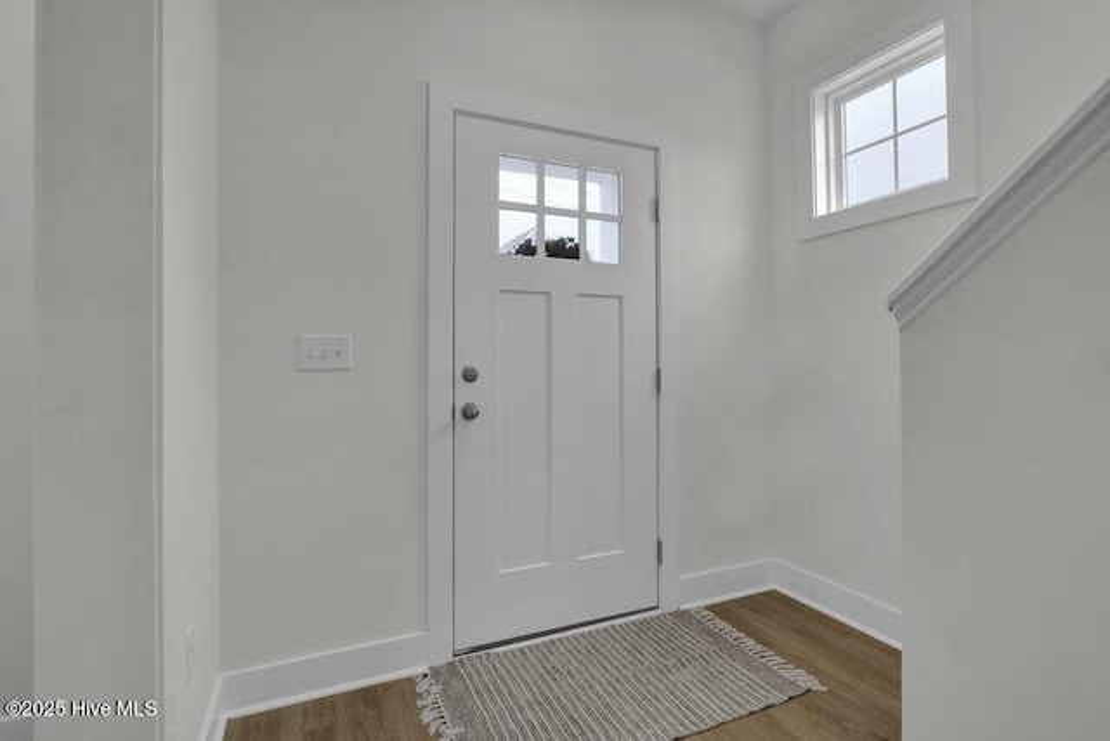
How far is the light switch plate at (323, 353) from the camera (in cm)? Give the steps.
Opposite edges: (295, 352), (351, 352)
Physical size ≈ 18.6 cm
Apparent size = 351 - 295 = 56 px
Focal length ≈ 550 px
Distance = focal length × physical size / apparent size = 550 × 18.6 / 56 = 182.7 cm
